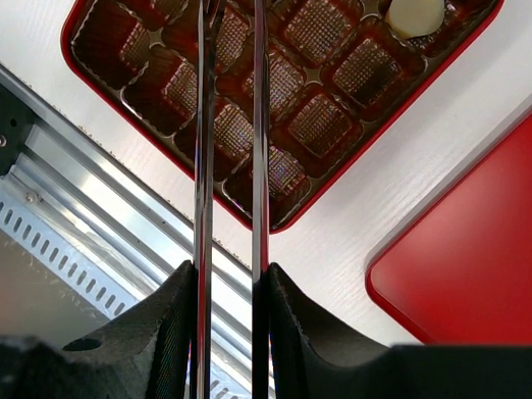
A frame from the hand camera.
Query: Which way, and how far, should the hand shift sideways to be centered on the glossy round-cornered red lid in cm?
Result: right by 16.5 cm
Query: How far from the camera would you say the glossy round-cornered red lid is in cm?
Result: 27.3 cm
